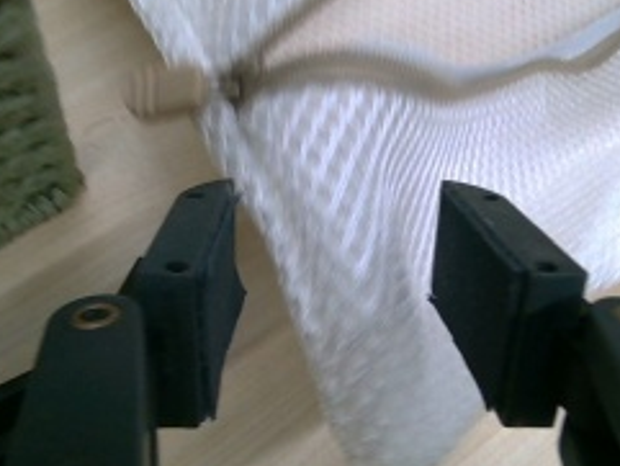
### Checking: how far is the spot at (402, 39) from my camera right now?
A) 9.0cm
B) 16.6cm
B

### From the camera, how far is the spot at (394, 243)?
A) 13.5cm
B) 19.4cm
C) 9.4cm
A

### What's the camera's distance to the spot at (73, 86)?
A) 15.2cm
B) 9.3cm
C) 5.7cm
A

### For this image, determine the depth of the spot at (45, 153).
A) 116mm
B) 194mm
A

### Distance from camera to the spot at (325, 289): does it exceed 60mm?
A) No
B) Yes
B

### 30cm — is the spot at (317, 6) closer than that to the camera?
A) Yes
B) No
A

